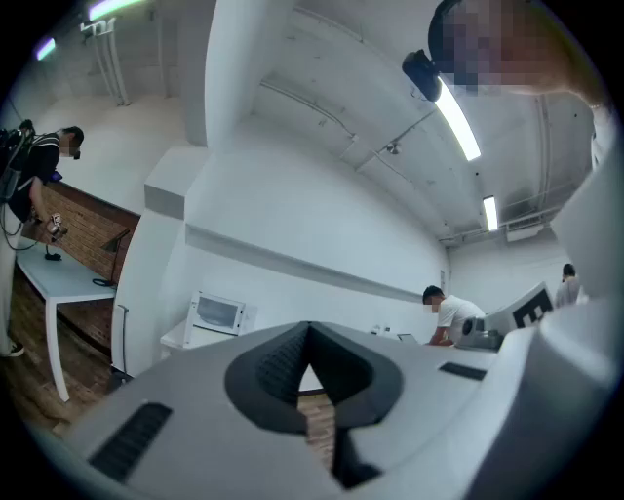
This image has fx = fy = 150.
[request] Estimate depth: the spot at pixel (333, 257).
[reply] 153 cm
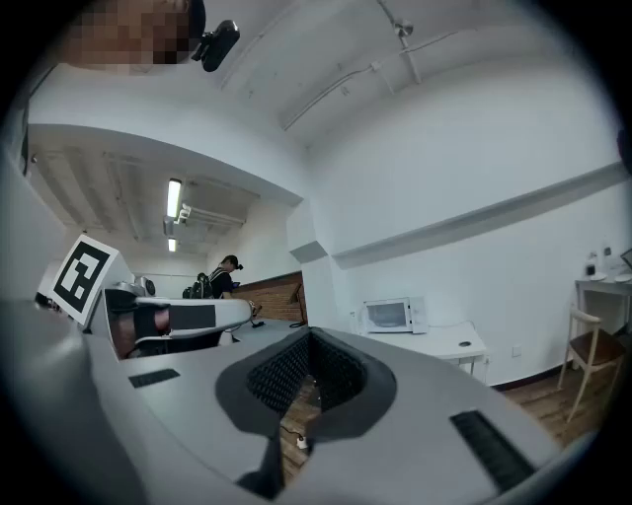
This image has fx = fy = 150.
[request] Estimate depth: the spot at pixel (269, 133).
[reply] 137 cm
